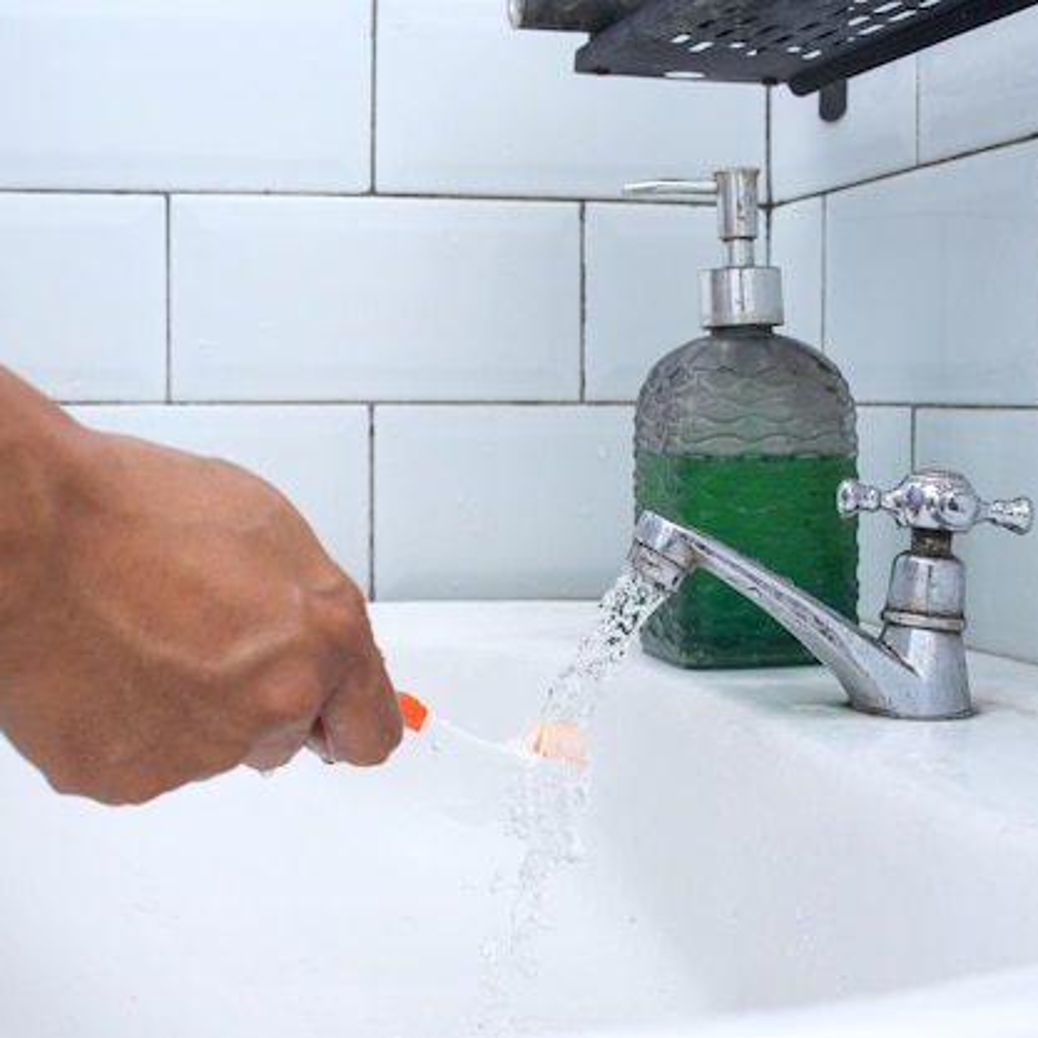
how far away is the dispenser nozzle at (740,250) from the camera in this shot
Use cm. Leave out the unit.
99.7
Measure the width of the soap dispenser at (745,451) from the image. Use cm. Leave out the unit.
8.3
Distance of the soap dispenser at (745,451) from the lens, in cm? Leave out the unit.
98.3
